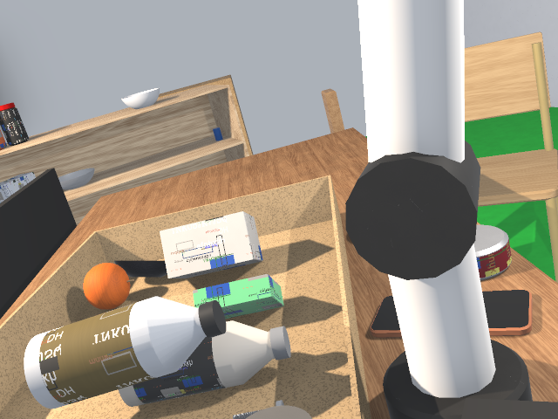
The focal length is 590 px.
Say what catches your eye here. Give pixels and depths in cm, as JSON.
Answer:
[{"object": "bottle", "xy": [117, 349], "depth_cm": 48.7}, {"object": "box", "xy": [242, 296], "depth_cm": 63.8}, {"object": "bowl", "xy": [143, 268], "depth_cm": 84.6}]

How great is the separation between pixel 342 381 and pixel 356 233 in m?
0.202

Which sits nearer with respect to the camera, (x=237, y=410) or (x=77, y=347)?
(x=77, y=347)

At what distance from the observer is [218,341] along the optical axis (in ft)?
1.781

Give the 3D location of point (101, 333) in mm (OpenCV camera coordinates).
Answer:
(-149, 104, 496)

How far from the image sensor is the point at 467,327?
1.327 ft

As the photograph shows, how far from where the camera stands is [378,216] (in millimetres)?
373

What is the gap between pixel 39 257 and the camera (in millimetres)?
1351

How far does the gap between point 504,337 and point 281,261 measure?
0.366 m

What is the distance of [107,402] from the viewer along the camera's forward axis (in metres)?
0.600

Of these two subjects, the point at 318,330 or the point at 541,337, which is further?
the point at 318,330

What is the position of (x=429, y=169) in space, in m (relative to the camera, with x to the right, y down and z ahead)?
(0.091, -0.024, 0.351)

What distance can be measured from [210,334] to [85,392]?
0.388 feet

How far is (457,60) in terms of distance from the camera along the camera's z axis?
1.159 feet

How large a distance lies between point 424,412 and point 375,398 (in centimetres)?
8.8

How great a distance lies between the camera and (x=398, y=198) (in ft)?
1.195

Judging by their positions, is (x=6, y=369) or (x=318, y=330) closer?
(x=318, y=330)

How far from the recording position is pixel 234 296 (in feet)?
2.099
